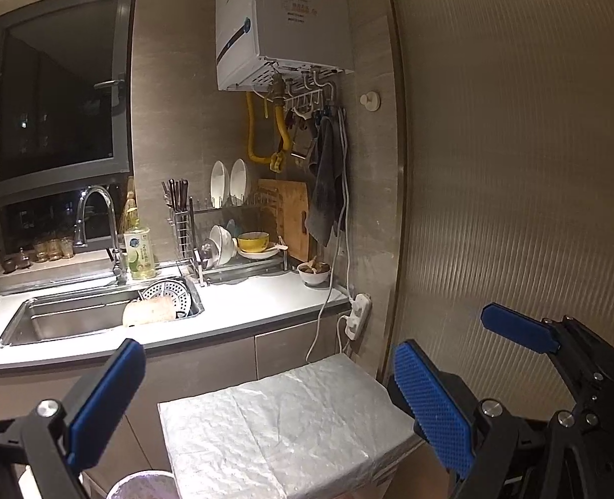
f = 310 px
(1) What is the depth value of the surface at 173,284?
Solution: Estimated at 113.9 cm.
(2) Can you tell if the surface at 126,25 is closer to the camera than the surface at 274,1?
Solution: no
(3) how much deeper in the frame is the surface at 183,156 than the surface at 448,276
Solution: About 54.3 cm.
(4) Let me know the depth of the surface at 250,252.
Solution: Somewhere near 115.8 cm.
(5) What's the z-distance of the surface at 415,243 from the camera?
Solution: Somewhere near 69.9 cm.
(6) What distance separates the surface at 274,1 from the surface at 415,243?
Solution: Approximately 74.1 cm.
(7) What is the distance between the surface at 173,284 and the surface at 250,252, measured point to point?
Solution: 33.7 cm
